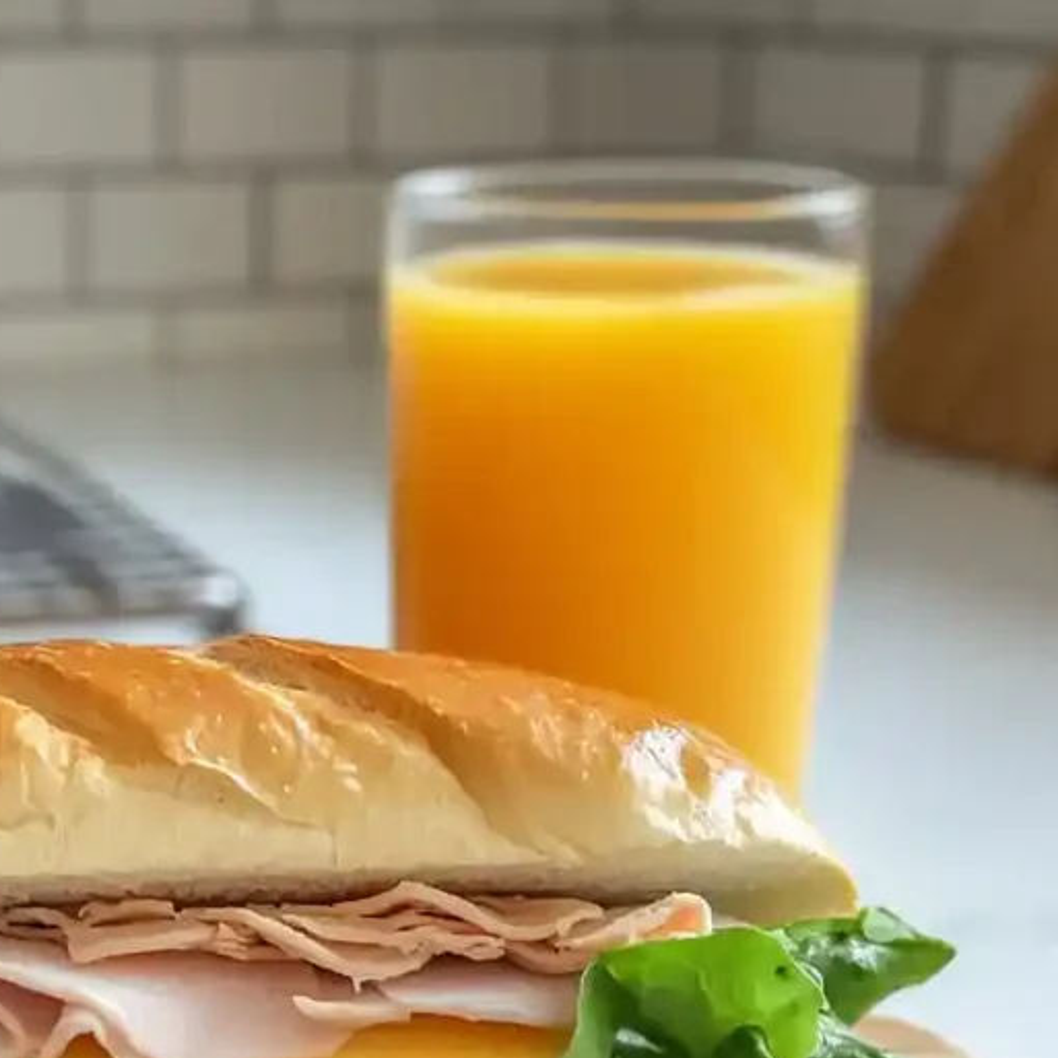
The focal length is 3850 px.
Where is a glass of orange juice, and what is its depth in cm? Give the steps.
Location: (627, 427)
Edge pixels: (576, 166), (762, 770)
Apparent size = √((762 − 576)² + (770 − 166)²) = 632 px
Actual size ≈ 9.5 cm
Depth = focal length × actual size / apparent size = 3850 × 9.5 / 632 = 57.9 cm
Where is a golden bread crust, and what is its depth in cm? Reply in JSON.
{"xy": [58, 784], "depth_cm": 47.0}
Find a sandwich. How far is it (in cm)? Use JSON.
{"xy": [67, 980], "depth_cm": 46.3}
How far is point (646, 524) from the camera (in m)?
0.574
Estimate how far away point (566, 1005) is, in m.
0.468
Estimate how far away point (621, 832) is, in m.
0.472
